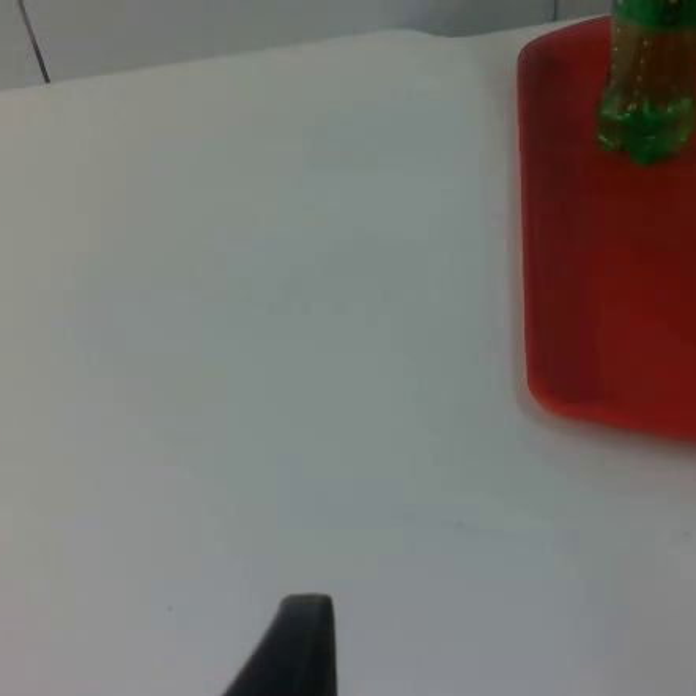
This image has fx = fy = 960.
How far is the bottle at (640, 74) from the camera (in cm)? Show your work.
Actual span: about 5.1 cm
Edge pixels: (609, 70), (694, 83)
Span in the image = sqrt((694 - 609)^2 + (83 - 70)^2) = 86 px
Distance from the camera = focal length * actual span / span in the image = 960 * 5.1 / 86 = 56.9 cm
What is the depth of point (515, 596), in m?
0.434
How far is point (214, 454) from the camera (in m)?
0.492
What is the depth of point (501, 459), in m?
0.482
